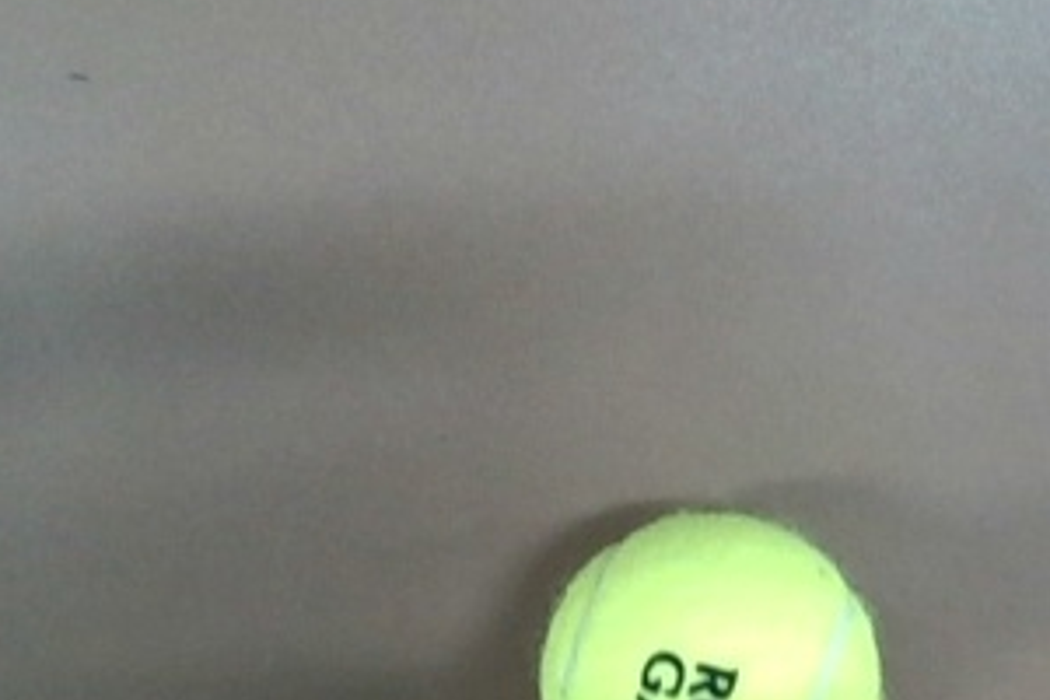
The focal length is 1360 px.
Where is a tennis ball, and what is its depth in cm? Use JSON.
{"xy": [705, 663], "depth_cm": 24.7}
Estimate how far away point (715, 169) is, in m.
0.280
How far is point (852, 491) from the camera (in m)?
0.300
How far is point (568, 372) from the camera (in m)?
0.290
